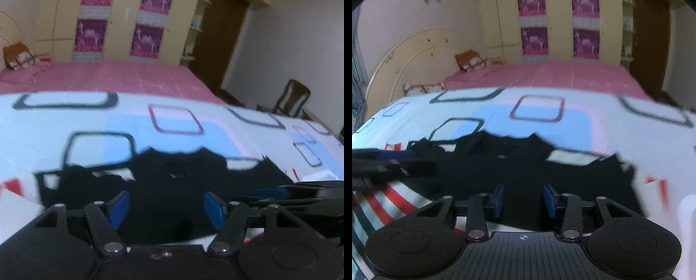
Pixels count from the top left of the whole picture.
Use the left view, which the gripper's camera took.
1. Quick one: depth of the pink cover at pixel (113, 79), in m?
About 1.21 meters.
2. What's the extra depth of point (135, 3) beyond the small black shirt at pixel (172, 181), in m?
1.54 meters farther.
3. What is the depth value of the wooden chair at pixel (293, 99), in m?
2.02 meters from the camera.
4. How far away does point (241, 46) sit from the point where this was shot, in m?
Approximately 2.91 meters.
